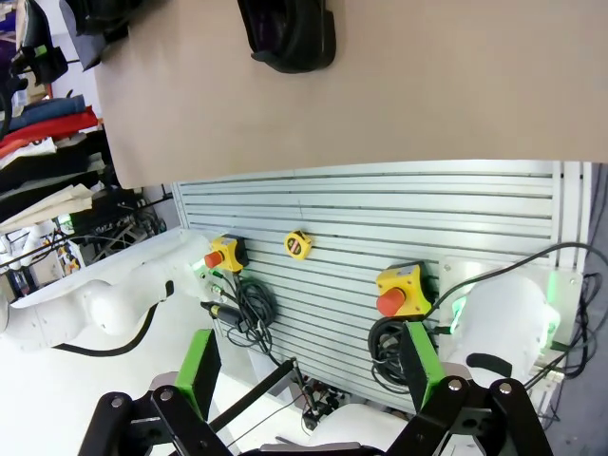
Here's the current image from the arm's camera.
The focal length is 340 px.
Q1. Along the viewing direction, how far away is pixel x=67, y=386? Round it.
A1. 1.42 m

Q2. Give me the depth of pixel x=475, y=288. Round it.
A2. 0.49 m

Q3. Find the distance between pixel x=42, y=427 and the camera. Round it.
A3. 1.26 m

